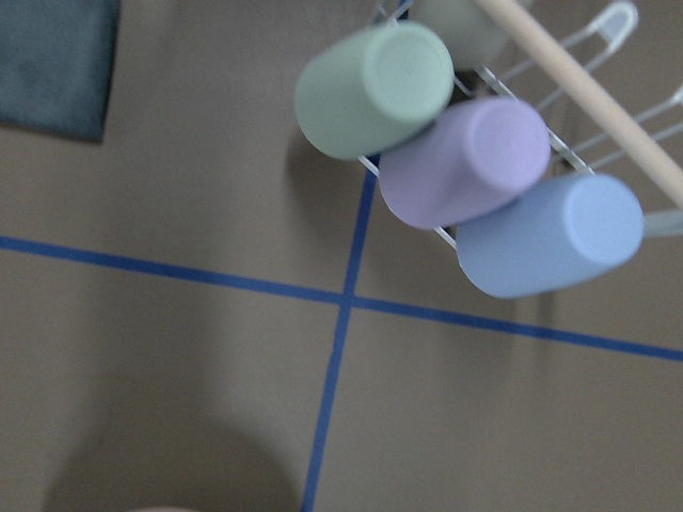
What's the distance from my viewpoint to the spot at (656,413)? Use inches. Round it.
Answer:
18 in
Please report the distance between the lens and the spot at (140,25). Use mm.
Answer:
391 mm
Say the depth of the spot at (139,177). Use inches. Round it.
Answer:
15 in
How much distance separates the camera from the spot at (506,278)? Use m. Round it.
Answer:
0.33 m
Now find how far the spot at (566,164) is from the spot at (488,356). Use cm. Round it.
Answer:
18 cm
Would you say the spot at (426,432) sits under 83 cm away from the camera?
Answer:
Yes
